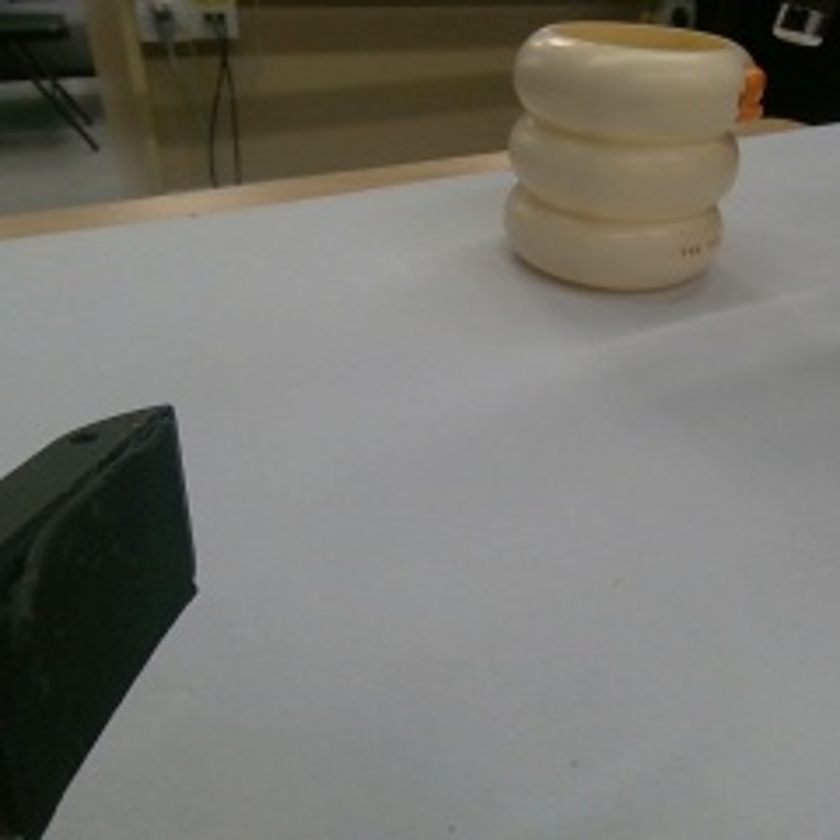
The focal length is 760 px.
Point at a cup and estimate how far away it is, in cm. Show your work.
Position in the image: (624, 159)
Opposite edges: (508, 147), (735, 166)
Span in the image = sqrt((735 - 508)^2 + (166 - 147)^2) = 228 px
Real span: about 9.7 cm
Distance from the camera = focal length * real span / span in the image = 760 * 9.7 / 228 = 32.3 cm
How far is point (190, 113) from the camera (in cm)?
142.9
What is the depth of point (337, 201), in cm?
42.7
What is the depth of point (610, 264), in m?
0.329
